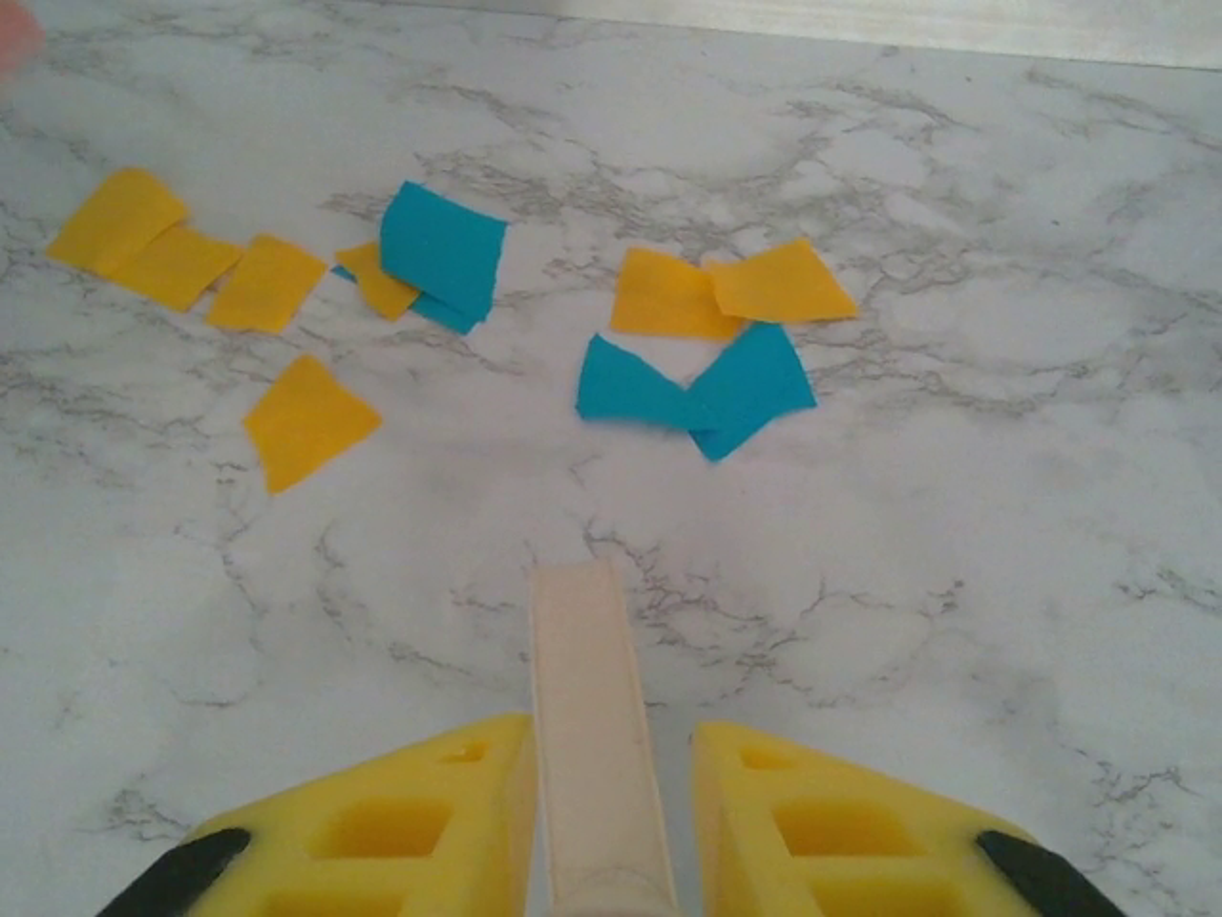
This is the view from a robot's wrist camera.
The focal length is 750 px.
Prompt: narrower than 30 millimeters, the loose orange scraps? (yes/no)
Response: no

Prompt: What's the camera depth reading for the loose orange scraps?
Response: around 311 millimeters

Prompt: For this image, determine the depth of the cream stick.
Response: around 89 millimeters

